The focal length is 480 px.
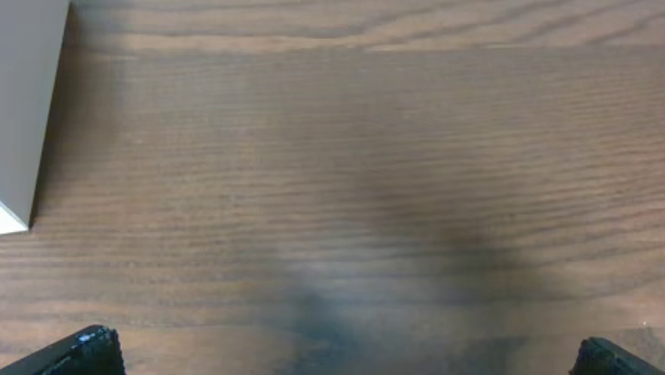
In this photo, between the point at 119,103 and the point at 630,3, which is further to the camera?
the point at 630,3

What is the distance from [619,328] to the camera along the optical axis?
20.1 centimetres

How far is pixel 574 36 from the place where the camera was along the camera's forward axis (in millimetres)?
308

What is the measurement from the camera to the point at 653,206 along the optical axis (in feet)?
0.772

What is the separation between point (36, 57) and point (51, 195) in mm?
81

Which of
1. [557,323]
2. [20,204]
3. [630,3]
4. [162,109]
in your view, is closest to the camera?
[557,323]

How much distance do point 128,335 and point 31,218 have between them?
0.081 meters

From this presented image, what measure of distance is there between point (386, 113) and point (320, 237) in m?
0.085

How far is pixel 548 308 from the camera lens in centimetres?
20.6

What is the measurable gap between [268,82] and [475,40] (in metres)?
0.133

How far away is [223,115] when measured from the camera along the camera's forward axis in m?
0.267

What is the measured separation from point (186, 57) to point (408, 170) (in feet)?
0.498

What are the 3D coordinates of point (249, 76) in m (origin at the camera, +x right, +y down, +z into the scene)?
(-0.049, -0.065, 0.285)

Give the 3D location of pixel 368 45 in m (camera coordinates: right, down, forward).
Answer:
(0.022, -0.088, 0.301)

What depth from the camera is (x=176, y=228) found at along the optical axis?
8.96 inches

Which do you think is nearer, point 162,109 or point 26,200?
point 26,200

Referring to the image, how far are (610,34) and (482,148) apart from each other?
0.456 feet

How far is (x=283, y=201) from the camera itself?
9.29 inches

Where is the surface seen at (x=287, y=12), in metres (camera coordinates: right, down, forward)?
(-0.029, -0.115, 0.318)

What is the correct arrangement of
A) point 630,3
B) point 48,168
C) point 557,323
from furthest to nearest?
point 630,3 → point 48,168 → point 557,323

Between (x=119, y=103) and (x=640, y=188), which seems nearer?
(x=640, y=188)

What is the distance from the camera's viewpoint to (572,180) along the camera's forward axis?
244 mm

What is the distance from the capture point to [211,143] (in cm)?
25.6
